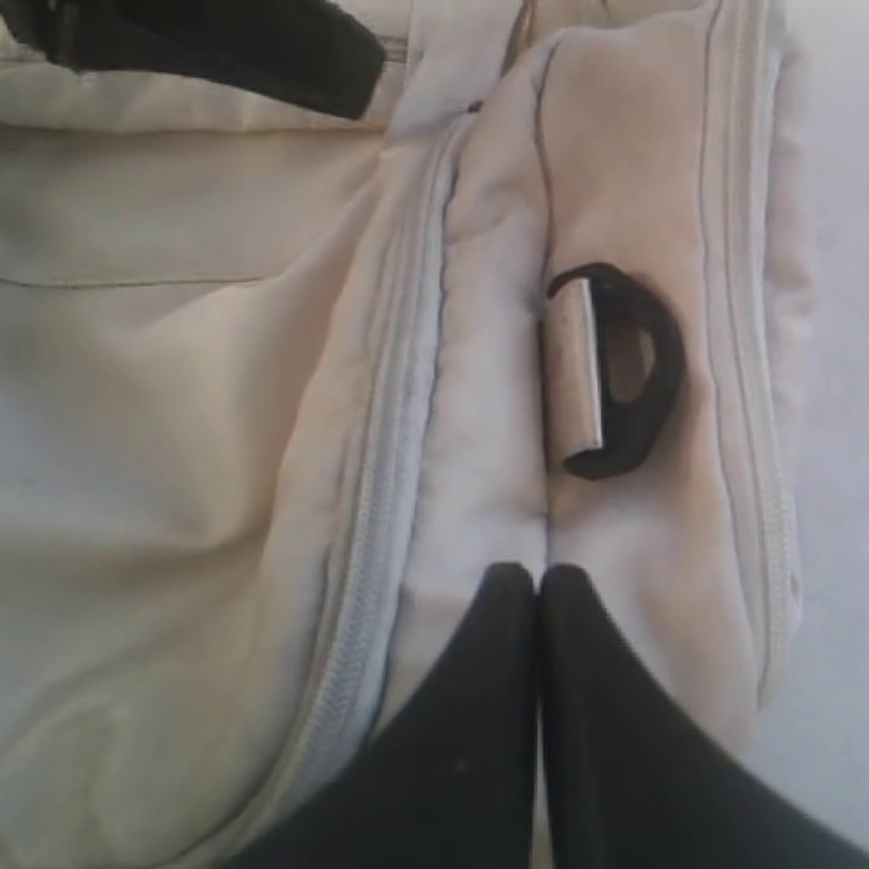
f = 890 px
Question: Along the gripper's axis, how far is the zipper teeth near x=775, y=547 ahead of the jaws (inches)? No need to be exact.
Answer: 2

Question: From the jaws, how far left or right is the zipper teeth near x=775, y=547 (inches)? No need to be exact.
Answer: right by 2

